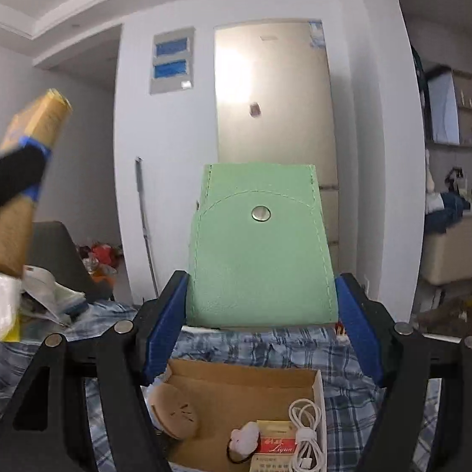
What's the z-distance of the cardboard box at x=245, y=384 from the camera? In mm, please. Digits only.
326

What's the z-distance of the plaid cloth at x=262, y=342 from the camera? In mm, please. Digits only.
415

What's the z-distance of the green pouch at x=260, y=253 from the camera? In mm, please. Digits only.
122

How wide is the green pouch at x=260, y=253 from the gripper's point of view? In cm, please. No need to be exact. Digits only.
7

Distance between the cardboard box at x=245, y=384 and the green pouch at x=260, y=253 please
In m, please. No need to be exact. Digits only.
0.32

